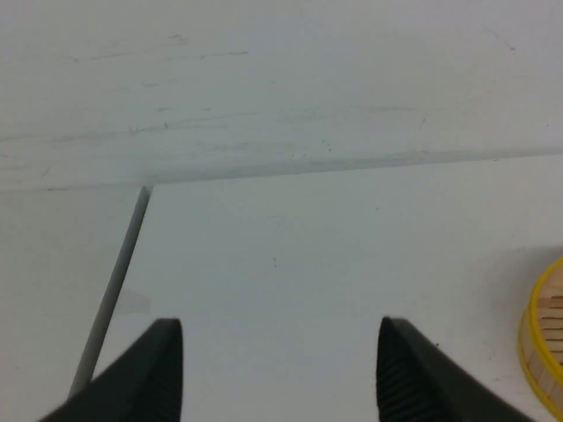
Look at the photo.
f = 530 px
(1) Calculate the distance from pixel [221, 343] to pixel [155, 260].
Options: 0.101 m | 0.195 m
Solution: 0.195 m
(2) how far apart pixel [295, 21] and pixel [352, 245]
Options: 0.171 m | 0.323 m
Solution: 0.323 m
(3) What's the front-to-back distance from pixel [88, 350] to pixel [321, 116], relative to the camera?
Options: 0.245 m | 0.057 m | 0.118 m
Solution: 0.118 m
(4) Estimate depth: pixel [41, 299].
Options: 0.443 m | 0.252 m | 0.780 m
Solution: 0.780 m
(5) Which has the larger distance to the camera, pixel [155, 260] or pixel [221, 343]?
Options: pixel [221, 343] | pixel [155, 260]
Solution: pixel [155, 260]
